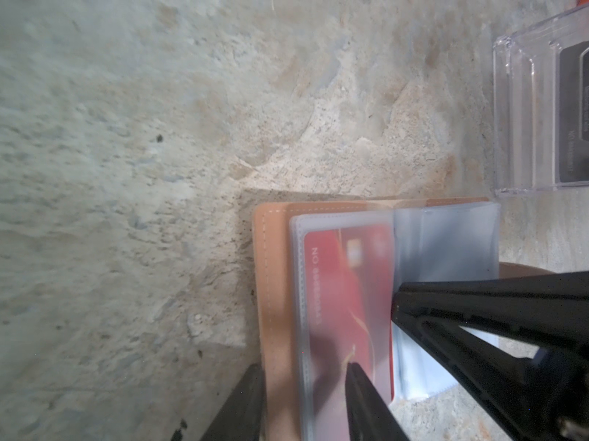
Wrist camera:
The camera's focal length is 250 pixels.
- The spot at pixel (394, 24) and the spot at pixel (22, 396): which one is nearer to the camera?
- the spot at pixel (22, 396)
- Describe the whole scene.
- A tan card holder with clear plastic sleeves lies on a rough, mottled grey surface, with a red card in one of its sleeves. Black gripper fingers reach in from the edges of the view. Part of a clear plastic container can be seen nearby.
- Which sits further from the lens, the spot at pixel (572, 236) or the tan card holder at (273, 275)?
- the spot at pixel (572, 236)
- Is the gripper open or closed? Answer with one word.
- Open
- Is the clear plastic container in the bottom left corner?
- No, the clear plastic container is in the top right corner.
- From the viewpoint of this shot, is the spot at pixel (556, 45) under 20 inches away? (Y/N)
- Y
- The spot at pixel (81, 340) — depth?
- 2.8 inches
